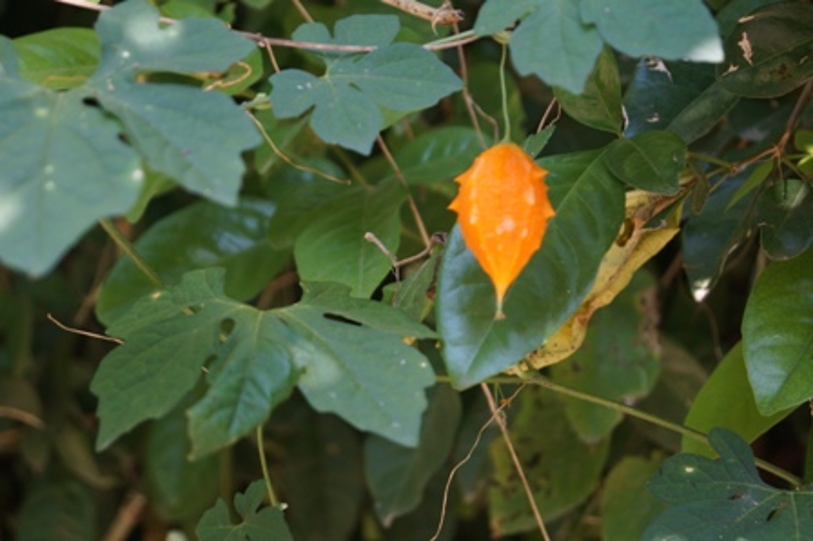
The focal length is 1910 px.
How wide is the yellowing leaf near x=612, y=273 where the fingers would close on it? roughly 26mm
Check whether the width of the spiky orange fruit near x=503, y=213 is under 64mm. yes
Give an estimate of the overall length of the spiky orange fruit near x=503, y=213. roughly 45mm
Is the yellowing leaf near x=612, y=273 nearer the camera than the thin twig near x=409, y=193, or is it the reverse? the yellowing leaf
